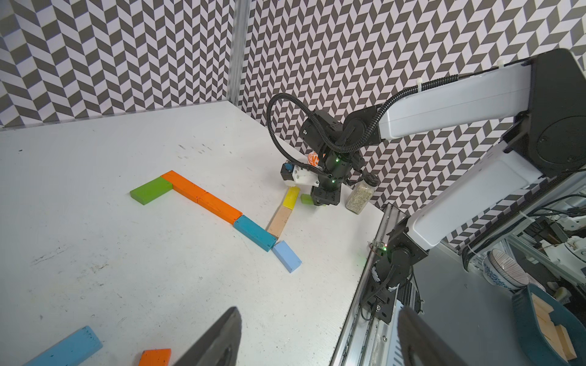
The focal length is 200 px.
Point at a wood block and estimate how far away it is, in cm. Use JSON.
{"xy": [277, 224], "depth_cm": 46.2}
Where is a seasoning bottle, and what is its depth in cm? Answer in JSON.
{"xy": [365, 188], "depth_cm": 56.6}
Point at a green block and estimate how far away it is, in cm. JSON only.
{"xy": [157, 187], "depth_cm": 40.4}
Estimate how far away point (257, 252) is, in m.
0.41
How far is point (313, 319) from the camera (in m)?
0.36
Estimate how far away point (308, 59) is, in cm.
66.5
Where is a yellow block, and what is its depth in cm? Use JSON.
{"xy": [290, 201], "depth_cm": 52.8}
